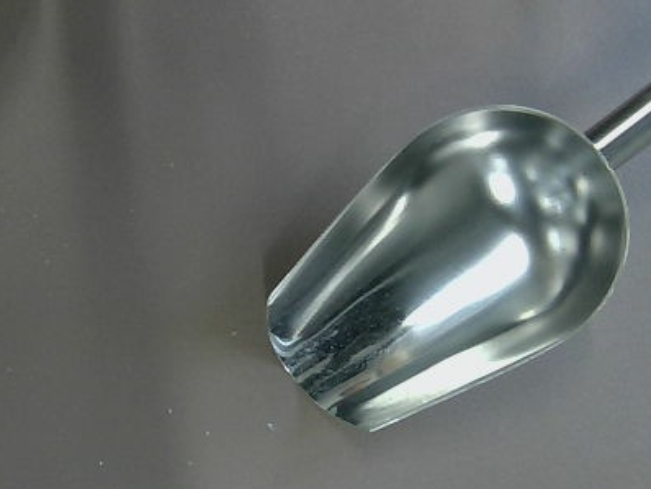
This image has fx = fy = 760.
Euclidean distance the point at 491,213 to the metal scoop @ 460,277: 2.8 cm.
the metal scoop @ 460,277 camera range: 31.1 cm.
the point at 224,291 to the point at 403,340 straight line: 7.9 cm.
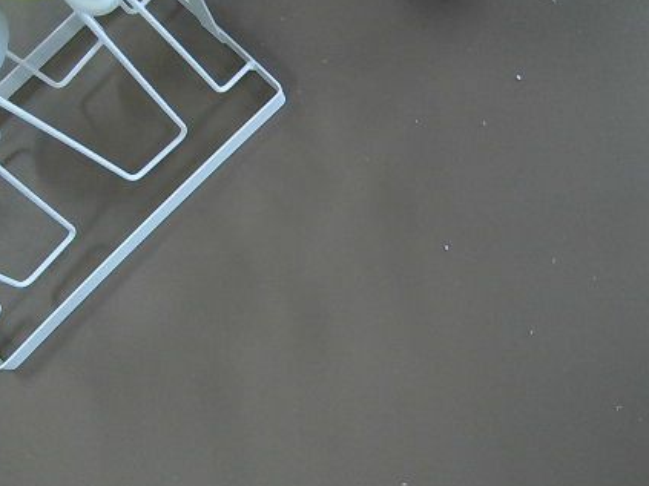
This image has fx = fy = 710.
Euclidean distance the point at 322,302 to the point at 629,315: 16.9 cm.
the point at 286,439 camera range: 38.7 cm.
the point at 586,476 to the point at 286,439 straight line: 16.2 cm.
